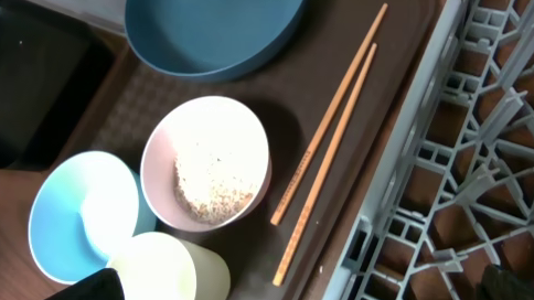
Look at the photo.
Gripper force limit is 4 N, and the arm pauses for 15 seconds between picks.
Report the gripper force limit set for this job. The gripper force limit is 4 N.
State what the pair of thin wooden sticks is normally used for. Picking up and eating food.
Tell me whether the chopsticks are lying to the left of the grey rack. Yes, they are.
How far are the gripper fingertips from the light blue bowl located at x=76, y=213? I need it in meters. roughly 0.354 meters
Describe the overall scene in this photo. Several round cups or bowls in pink, light blue, cream and dark blue sit on and around a dark brown mat, next to a pair of wooden chopsticks. The pink one has small pale bits inside it. A grey plastic rack with an open grid runs along the right side, and a black object is at the left.
